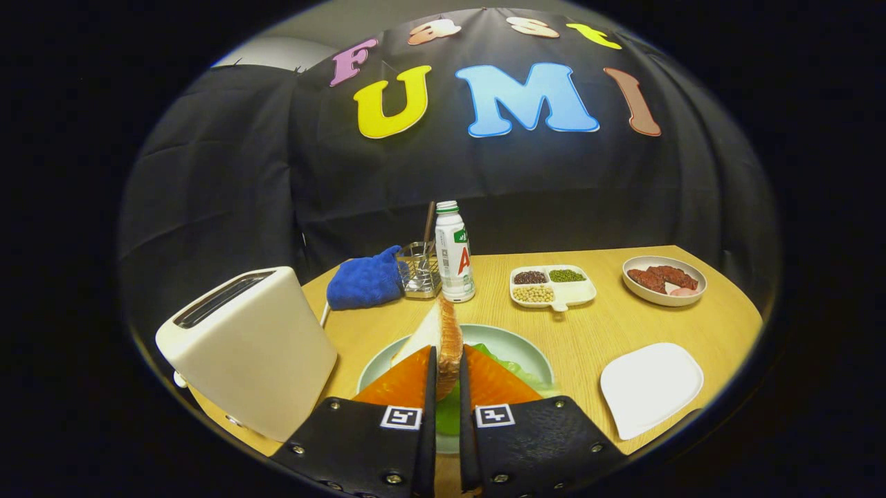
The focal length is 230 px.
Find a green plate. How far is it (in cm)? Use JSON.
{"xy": [516, 344], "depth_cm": 24.6}
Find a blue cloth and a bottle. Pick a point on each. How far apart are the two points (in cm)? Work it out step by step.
Blue cloth: at (365, 282), depth ≈ 41.0 cm
Bottle: at (455, 253), depth ≈ 38.7 cm
Offset in the image plane ≈ 18.2 cm
Depth offset = 41.0 − 38.7 = 2.3 cm
Distance = √(offset in the image plane² + depth offset²) = √(18.2² + 2.3²) = 18.3 cm
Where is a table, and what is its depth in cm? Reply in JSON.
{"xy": [624, 326], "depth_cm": 25.2}
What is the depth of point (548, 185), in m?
0.523
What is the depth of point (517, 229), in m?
0.597
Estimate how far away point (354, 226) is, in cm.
75.0
